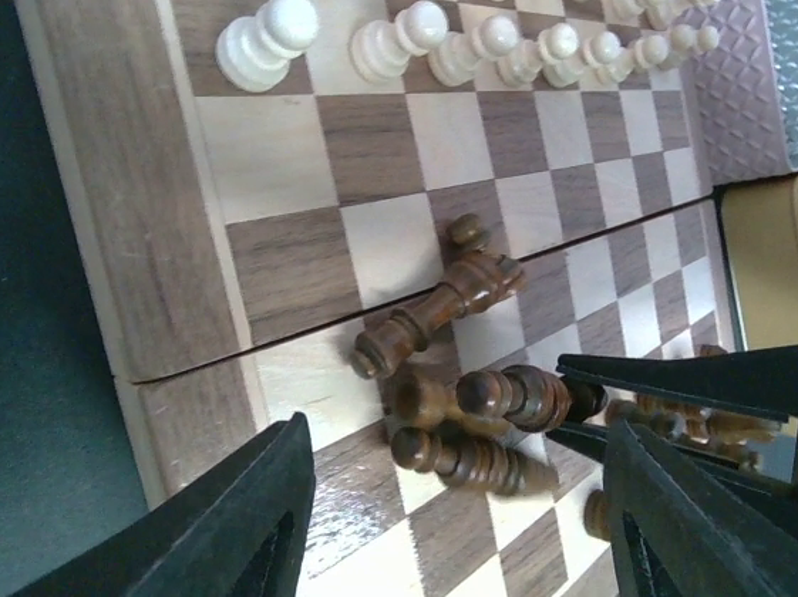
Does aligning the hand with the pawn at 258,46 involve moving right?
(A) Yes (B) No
B
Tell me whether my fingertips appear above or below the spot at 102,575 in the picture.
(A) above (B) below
A
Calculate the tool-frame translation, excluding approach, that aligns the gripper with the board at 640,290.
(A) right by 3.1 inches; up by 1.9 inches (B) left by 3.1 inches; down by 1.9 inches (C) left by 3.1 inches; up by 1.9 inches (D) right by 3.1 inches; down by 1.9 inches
D
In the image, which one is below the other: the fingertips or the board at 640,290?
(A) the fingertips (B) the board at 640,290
A
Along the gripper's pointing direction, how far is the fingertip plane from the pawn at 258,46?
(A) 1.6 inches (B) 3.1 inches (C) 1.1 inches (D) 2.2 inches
D
